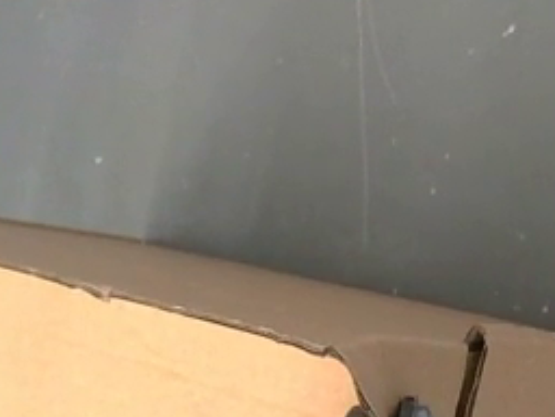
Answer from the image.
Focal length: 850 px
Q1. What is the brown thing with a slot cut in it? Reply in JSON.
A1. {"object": "cardboard, likely part of a box"}

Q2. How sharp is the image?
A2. Slightly blurry, low detail

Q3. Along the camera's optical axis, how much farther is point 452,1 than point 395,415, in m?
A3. 0.245 meters

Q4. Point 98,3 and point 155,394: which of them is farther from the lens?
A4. point 98,3

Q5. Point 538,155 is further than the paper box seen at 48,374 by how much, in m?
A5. 0.127 meters

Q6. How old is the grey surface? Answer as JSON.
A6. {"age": null, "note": "can't tell from the photo"}

